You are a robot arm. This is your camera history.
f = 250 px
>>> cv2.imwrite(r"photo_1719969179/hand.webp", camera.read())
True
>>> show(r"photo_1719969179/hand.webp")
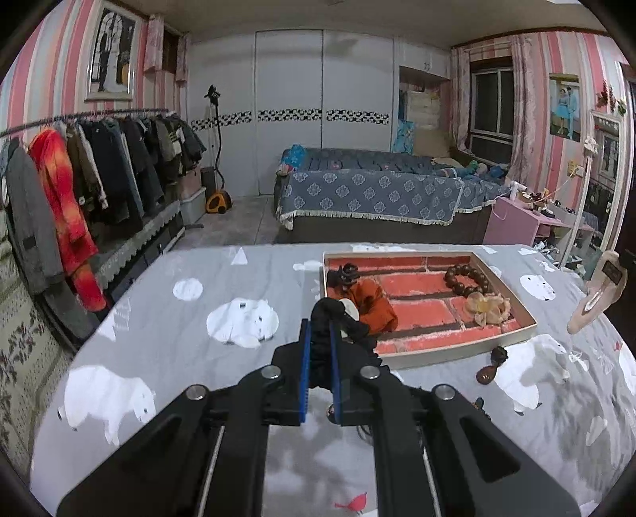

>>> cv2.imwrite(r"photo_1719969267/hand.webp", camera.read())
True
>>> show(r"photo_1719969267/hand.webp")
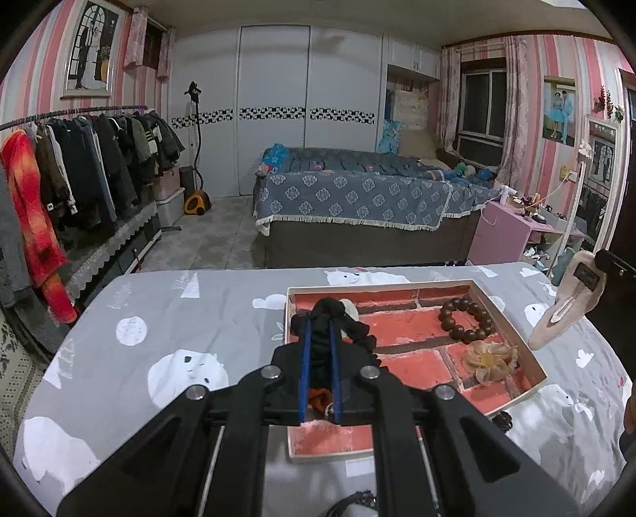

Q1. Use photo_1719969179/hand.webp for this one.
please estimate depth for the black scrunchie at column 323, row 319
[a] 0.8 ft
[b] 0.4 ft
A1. [b]

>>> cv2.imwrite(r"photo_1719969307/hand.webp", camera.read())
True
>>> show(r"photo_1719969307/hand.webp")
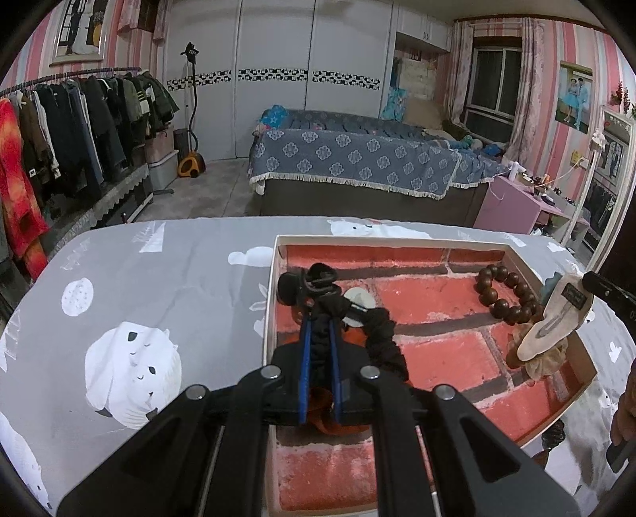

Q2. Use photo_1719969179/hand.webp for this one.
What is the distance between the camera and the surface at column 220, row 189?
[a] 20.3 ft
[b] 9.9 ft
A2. [b]

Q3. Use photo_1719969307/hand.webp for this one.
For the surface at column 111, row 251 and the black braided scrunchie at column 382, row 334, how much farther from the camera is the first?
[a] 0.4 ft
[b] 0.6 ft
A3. [a]

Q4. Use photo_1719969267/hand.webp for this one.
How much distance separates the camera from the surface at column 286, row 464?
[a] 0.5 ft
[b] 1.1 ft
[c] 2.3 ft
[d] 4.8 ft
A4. [a]

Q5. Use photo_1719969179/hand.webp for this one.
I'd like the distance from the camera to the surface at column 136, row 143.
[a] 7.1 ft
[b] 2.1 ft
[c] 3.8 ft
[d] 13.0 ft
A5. [c]

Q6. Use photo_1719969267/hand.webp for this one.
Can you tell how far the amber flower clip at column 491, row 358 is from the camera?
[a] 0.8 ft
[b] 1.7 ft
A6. [a]

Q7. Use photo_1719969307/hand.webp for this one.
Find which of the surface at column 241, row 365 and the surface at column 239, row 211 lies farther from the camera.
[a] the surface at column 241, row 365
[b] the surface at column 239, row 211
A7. [b]

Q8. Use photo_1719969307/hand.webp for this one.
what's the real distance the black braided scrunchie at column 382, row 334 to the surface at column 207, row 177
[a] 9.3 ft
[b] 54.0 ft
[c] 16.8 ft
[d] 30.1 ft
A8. [a]

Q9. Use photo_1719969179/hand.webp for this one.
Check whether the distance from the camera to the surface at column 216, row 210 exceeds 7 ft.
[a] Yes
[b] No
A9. [a]

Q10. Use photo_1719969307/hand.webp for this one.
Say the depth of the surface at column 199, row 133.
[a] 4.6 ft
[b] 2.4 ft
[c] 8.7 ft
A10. [c]

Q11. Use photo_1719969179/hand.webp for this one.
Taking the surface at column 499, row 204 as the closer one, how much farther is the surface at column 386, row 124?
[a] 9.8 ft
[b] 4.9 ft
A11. [b]

